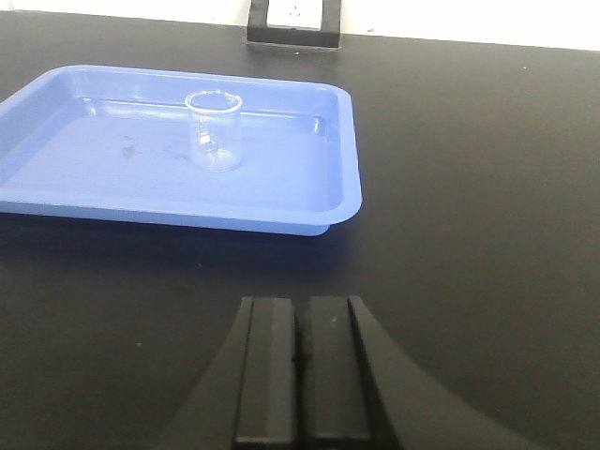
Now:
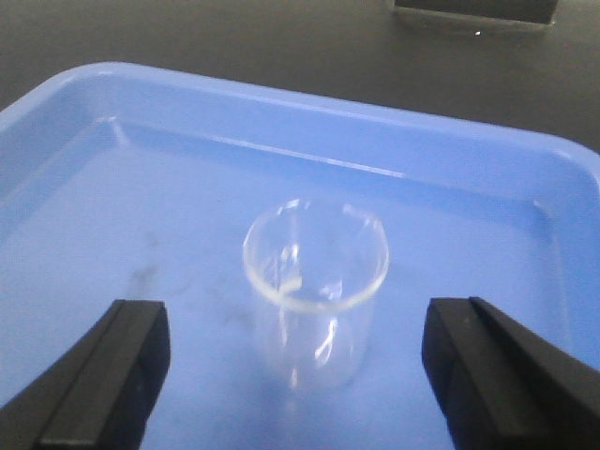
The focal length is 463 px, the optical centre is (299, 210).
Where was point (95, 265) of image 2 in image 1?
[101, 147]
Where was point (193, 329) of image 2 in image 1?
[159, 162]
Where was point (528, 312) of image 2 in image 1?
[312, 147]
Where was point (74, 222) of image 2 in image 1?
[83, 134]
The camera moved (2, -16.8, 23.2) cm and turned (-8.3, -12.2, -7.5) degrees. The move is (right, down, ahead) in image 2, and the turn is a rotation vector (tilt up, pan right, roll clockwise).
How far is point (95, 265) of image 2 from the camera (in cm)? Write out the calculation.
Match in image 1: (101, 147)
Lens distortion: small
With the camera's turn undone = (101, 147) rotated by (8.3, 12.2, 7.5) degrees = (218, 64)
Parallax in y = 64 − 265 = -201 px
Pixels from centre = 64 − 210 = -146 px
Depth = (focal length × move down − pixels from centre × move ahead) ÷ parallax = (463 × (-16.8) − (-146) × 23.2) ÷ (-201) = (-7778.4 − (-3387.2)) ÷ (-201) = -4391.2 ÷ (-201) = 21.8 cm
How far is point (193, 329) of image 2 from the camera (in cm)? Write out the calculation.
Match in image 1: (159, 162)
Lens distortion: small
With the camera's turn undone = (159, 162) rotated by (8.3, 12.2, 7.5) degrees = (271, 84)
Parallax in y = 84 − 329 = -245 px
Pixels from centre = 84 − 210 = -126 px
Depth = (focal length × move down − pixels from centre × move ahead) ÷ parallax = (463 × (-16.8) − (-126) × 23.2) ÷ (-245) = (-7778.4 − (-2923.2)) ÷ (-245) = -4855.2 ÷ (-245) = 19.8 cm
